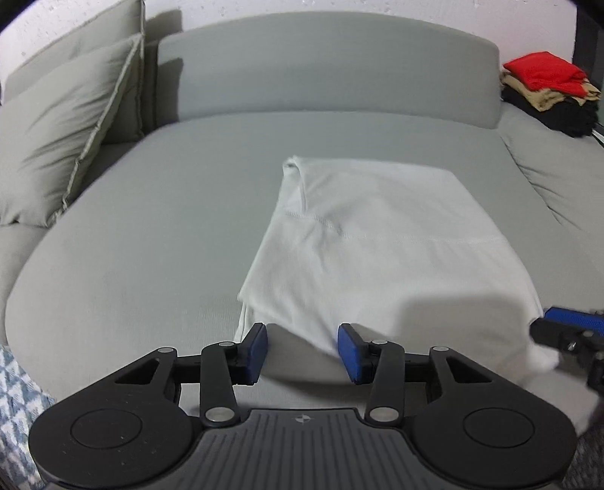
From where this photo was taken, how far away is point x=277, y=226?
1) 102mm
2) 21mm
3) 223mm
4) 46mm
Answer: 3)
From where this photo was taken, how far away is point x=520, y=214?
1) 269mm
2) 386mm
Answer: 1)
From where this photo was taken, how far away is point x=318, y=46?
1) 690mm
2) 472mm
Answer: 2)
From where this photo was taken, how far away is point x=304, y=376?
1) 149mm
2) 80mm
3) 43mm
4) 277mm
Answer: 1)
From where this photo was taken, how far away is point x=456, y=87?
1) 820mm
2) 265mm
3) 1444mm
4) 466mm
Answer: 4)
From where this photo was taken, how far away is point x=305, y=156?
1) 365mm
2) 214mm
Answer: 1)
